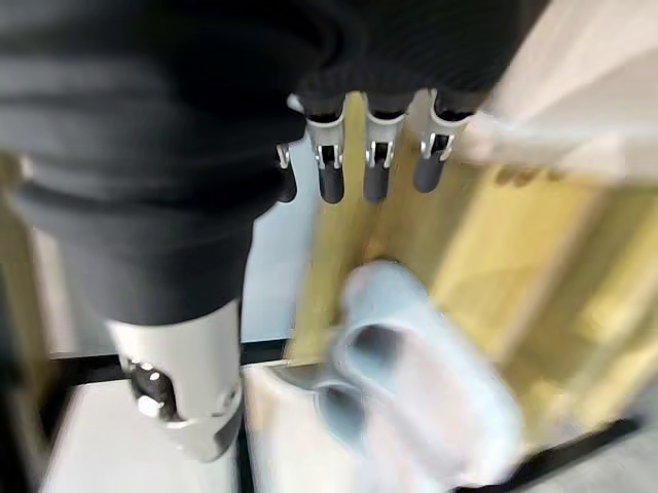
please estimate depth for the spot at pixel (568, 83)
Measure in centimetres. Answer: 18.4 cm
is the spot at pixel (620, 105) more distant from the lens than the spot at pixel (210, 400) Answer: Yes
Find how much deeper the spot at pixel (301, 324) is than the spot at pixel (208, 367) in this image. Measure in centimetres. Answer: 38.0 cm
